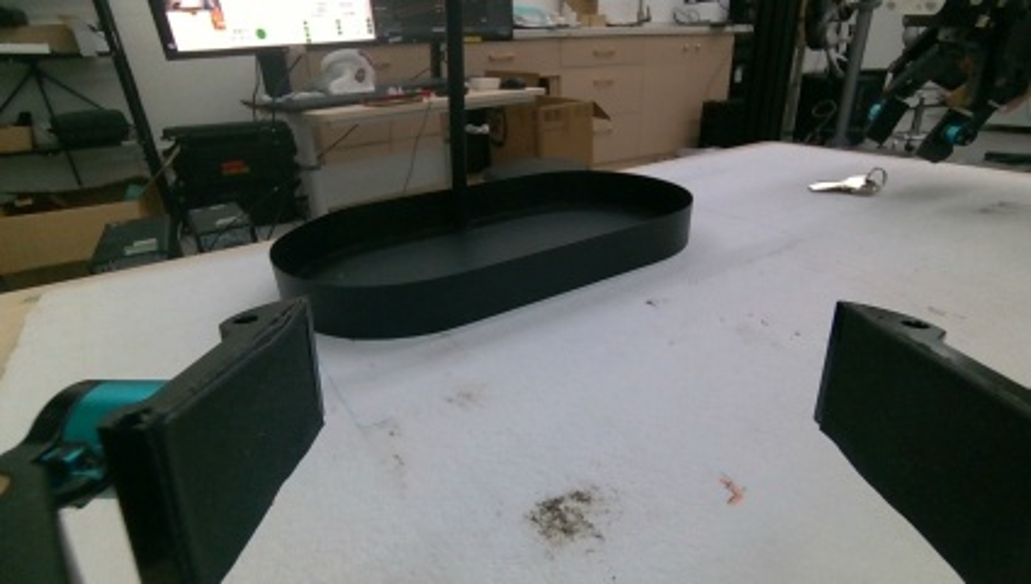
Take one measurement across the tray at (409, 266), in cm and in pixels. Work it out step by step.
True size ≈ 25.2 cm
Edge pixels: (281, 289), (688, 216)
Size in the image = √((688 - 281)² + (289 - 216)²) = 413 px
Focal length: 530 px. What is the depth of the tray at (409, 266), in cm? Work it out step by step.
Distance = focal length × true size / size in the image = 530 × 25.2 / 413 = 32.3 cm
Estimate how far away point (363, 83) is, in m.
1.76
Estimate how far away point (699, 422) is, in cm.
20.3
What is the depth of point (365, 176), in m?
1.93
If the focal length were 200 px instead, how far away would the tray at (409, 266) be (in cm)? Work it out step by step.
Distance = focal length × true size / size in the image = 200 × 25.2 / 413 = 12.2 cm
